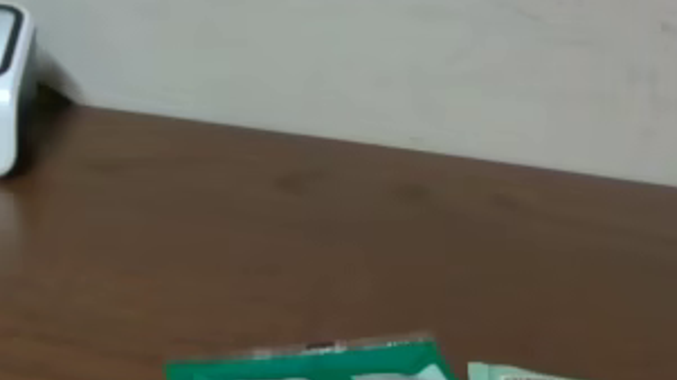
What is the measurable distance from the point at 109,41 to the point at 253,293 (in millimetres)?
286

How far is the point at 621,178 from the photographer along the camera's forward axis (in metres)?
0.653

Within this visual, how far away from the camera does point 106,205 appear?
47.5 cm

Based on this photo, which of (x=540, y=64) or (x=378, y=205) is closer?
(x=378, y=205)

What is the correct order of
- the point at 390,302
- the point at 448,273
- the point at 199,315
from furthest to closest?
the point at 448,273 > the point at 390,302 > the point at 199,315

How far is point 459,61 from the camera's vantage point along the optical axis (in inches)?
23.74

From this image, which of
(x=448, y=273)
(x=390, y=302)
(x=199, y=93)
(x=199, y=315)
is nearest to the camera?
(x=199, y=315)

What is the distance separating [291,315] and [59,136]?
0.870 ft

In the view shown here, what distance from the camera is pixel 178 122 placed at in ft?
1.997

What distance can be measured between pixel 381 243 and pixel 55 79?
1.040 feet

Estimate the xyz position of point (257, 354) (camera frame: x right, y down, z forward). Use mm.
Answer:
(-42, 84, 368)

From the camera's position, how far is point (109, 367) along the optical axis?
342 mm

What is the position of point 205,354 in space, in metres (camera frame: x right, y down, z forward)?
(-0.067, 0.083, 0.362)

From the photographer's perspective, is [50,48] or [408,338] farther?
[50,48]

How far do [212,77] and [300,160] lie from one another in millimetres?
104

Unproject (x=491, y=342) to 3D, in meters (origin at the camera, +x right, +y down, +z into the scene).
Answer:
(0.085, 0.086, 0.410)

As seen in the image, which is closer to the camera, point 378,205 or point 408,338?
point 408,338

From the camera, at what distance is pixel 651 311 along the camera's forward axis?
18.42 inches

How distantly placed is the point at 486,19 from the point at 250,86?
0.196 metres

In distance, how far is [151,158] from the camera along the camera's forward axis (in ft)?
1.791

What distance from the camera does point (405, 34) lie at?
1.944 feet

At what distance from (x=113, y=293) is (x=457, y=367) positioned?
0.625 ft

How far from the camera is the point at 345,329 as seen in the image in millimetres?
398
